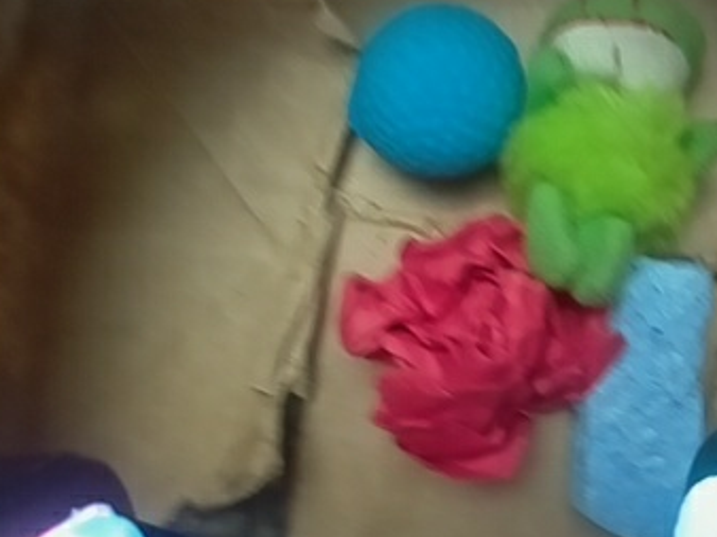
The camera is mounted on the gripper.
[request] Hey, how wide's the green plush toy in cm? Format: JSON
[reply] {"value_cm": 4.1}
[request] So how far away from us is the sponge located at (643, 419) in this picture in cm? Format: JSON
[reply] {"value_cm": 15.5}
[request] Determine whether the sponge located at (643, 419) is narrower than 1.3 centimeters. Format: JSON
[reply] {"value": false}
